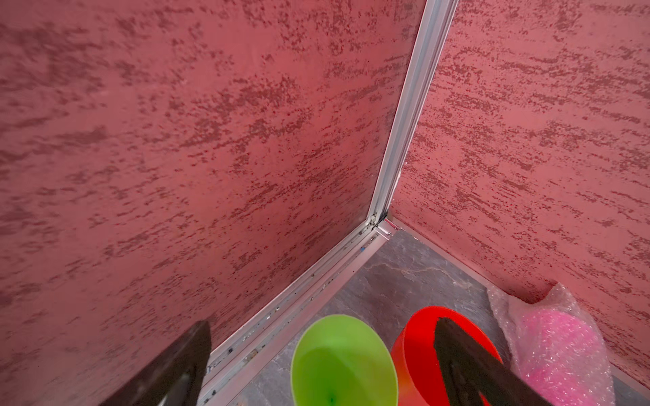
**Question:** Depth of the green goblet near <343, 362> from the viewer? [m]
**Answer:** 0.239 metres

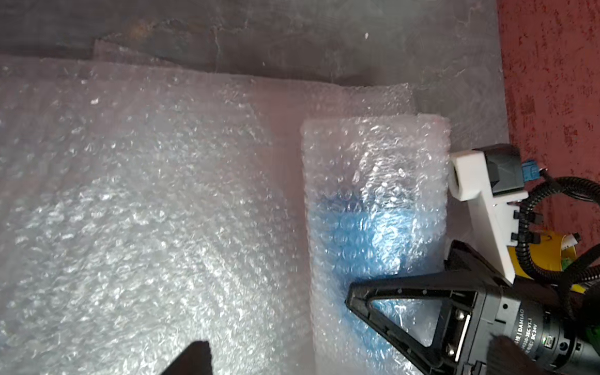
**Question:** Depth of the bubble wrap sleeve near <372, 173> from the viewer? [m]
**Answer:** 0.202 metres

